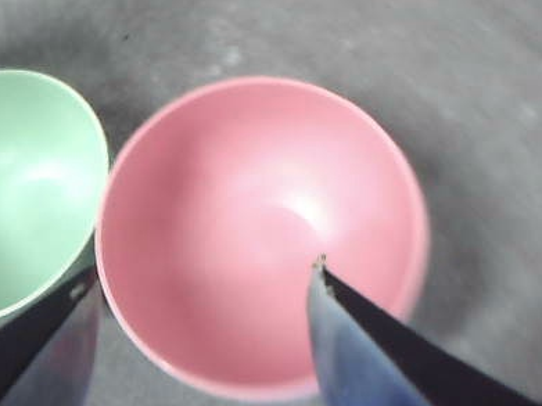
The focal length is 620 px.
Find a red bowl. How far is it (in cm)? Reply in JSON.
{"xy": [259, 227], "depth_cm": 36.4}
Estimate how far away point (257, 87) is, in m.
0.316
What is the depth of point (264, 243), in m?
0.361
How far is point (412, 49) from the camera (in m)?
0.398
